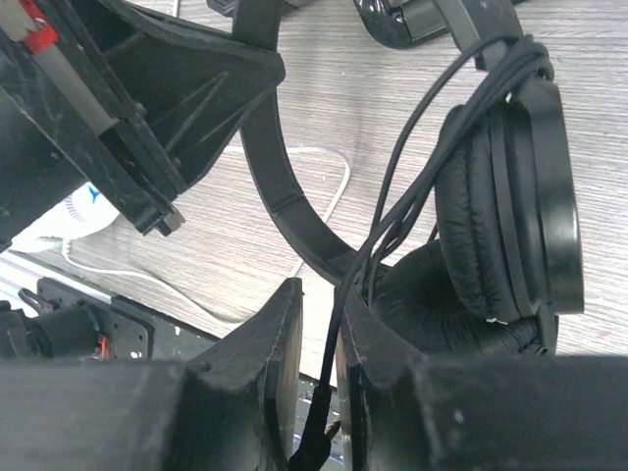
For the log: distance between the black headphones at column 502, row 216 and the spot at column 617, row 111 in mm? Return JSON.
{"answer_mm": 194}
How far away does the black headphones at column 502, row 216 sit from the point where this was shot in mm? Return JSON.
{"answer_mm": 105}
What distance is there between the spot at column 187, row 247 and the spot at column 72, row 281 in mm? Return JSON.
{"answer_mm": 206}
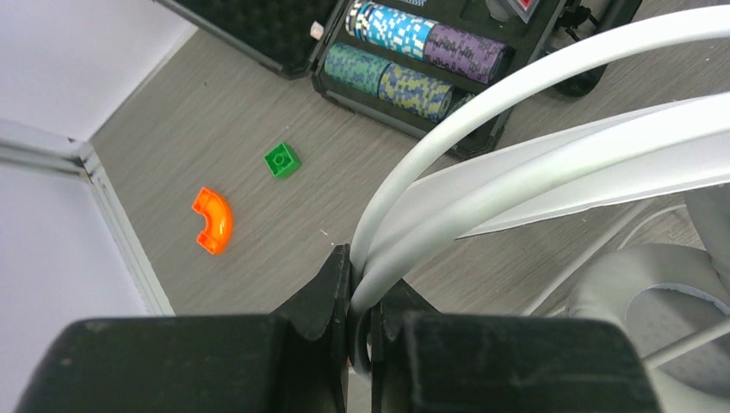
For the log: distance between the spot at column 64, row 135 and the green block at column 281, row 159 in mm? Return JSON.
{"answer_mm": 401}
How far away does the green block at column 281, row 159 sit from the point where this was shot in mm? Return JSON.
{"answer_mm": 457}
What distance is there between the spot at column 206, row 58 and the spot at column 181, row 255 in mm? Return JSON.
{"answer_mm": 284}
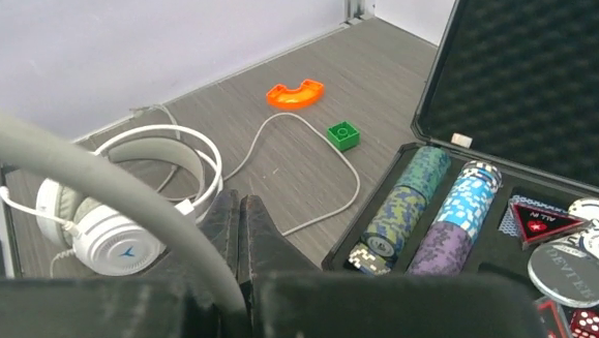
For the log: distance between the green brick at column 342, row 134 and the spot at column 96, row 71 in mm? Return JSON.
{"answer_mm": 422}
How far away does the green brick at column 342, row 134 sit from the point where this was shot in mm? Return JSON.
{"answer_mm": 607}
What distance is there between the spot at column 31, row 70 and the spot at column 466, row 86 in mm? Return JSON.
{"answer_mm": 619}
